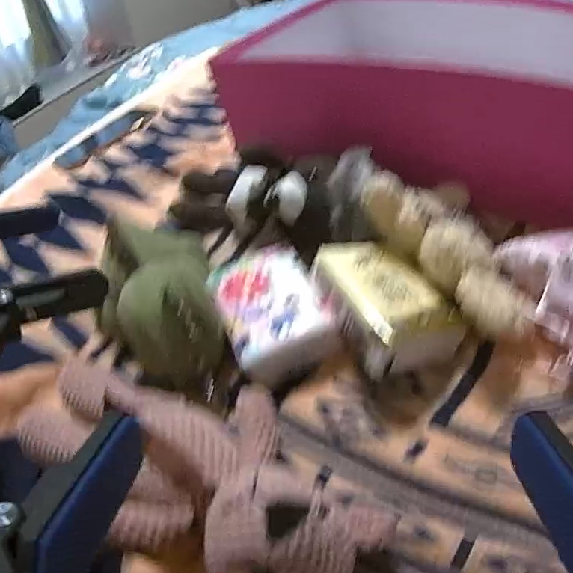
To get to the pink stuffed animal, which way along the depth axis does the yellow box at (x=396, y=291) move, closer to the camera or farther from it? closer
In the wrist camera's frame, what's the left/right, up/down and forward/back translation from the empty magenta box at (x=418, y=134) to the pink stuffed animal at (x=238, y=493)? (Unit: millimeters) left 88mm, down 165mm, back 147mm
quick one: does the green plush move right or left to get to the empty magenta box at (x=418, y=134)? right
